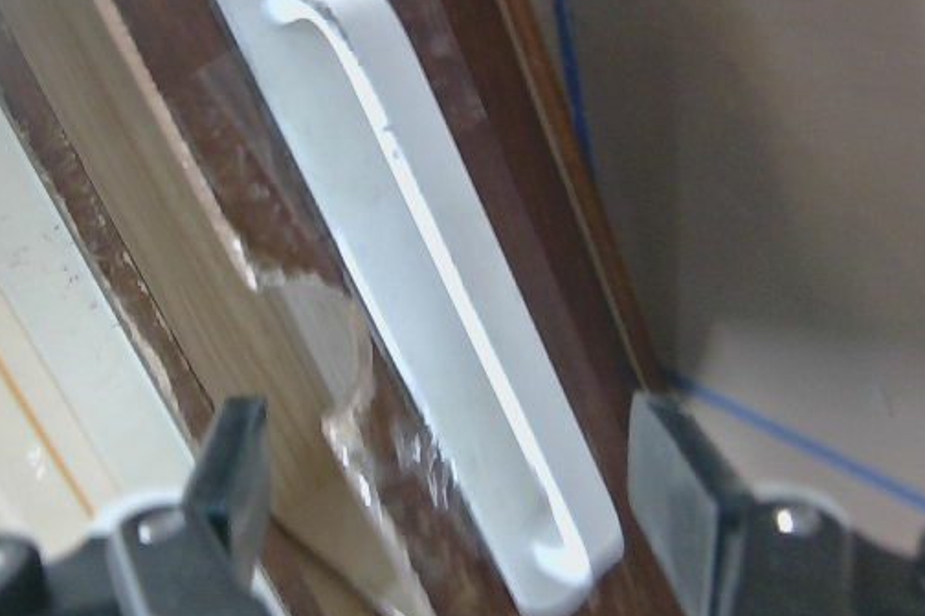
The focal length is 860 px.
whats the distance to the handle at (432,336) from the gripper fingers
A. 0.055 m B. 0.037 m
A
